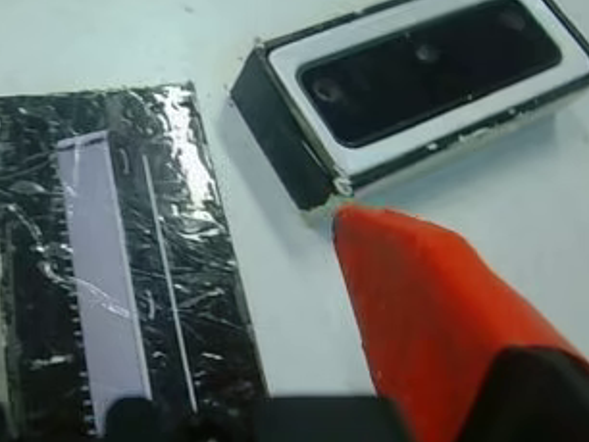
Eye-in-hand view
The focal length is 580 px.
Looking at the spot at (582, 137) and the lid @ (116, 260), the camera sits closer to the lid @ (116, 260).
The range from the camera to the spot at (576, 204) is 22 centimeters.
The straight-line distance between the lid @ (116, 260) and the spot at (70, 160) is 3 centimeters.
The depth of the spot at (326, 14) is 22 centimeters.
